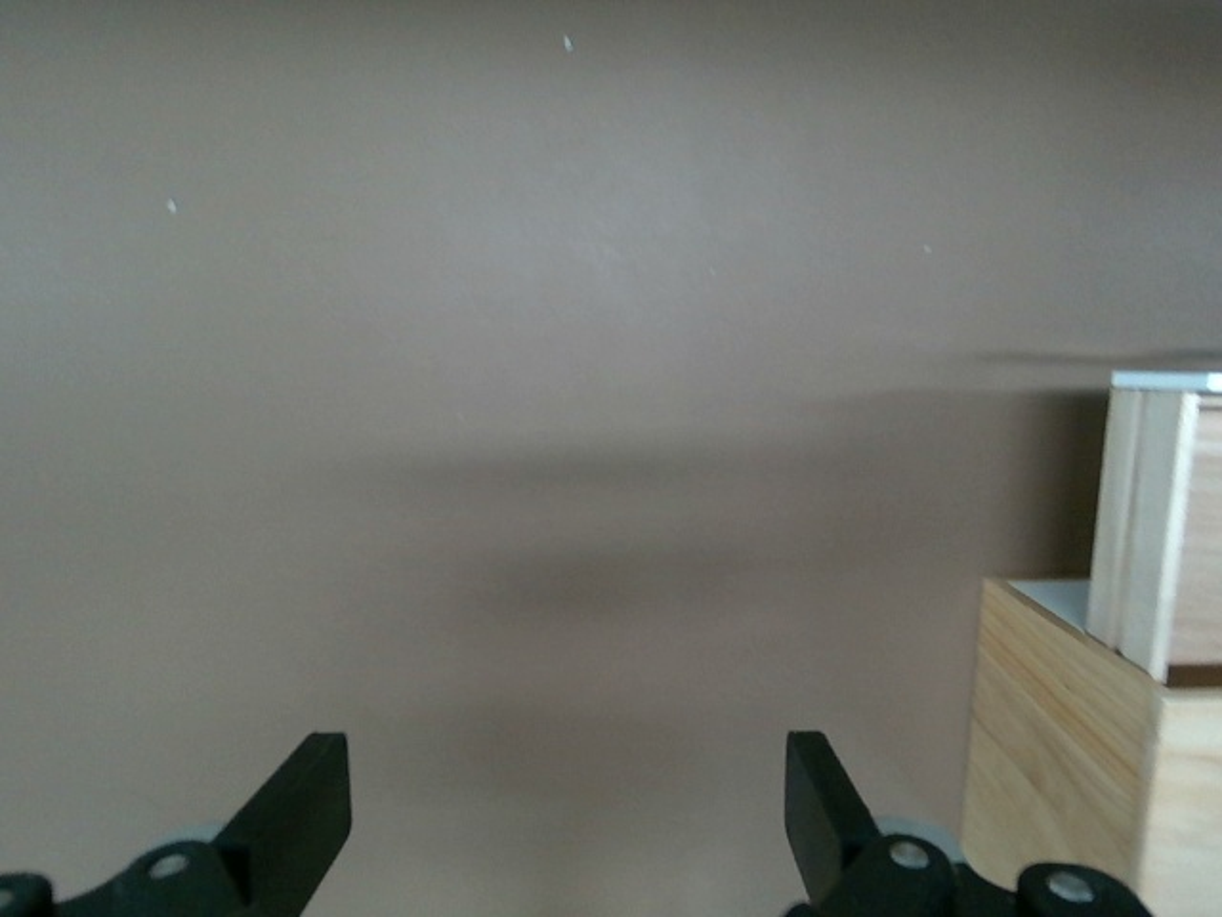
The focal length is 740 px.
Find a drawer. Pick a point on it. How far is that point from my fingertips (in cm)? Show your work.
Where the fingertips would meet: at (570, 746), depth: about 16.4 cm
Drawer: at (1158, 526), depth: about 45.0 cm
Ahead = object depth - fingertip depth = 45.0 - 16.4 = 28.6 cm
Right of the fingertips: about 34.2 cm
Down from the fingertips: about -2.6 cm
Total distance = sqrt(ahead^2 + right^2 + down^2) = sqrt(28.6^2 + 34.2^2 + (-2.6)^2) = 44.7 cm
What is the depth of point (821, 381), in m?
0.576
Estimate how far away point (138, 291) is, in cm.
56.1
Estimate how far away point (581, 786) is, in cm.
64.2
